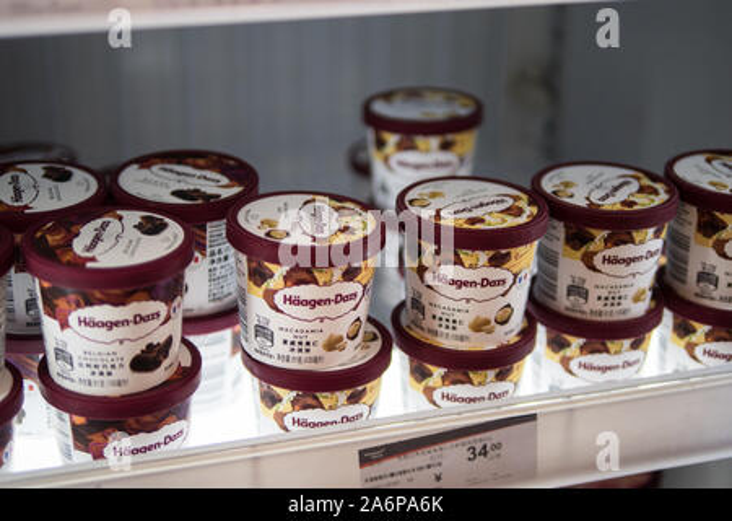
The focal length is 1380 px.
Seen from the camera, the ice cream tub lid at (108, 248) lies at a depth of 62 centimetres.
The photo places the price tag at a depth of 62 centimetres.
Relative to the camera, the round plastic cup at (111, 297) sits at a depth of 60 centimetres.
